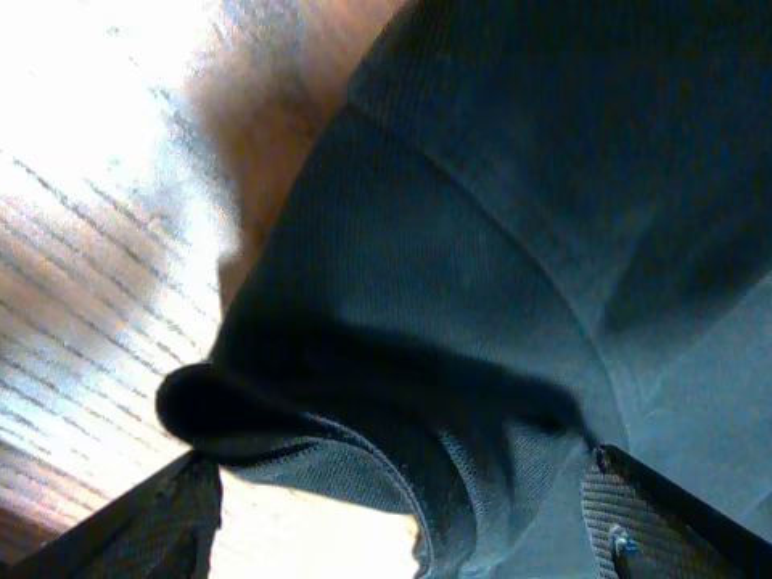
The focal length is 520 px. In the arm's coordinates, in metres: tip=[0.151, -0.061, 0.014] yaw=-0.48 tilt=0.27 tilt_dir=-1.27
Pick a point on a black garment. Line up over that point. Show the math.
Black garment: at (586, 262)
Spot straight below the gripper: (389, 433)
Gap right in the image ~ 0.043 m
Gap up in the image ~ 0.025 m
Image right, in the arm's axes = (cos(yaw), sin(yaw)) = (cos(-0.48), sin(-0.48)) = (0.887, -0.462)
Image up, in the arm's axes = (-sin(yaw), cos(yaw)) = (0.462, 0.887)
Move = gap right * image right + gap up * image up = 0.043 * (0.887, -0.462) + 0.025 * (0.462, 0.887) = (0.050, 0.002) m
Target = tip + move = (0.151, -0.061) + (0.050, 0.002) = (0.201, -0.059) m
Distance to move = sqrt(0.050**2 + 0.002**2) = 0.050 m
Already lined up (within 0.02 m)? 0.050 >= 0.02, so no
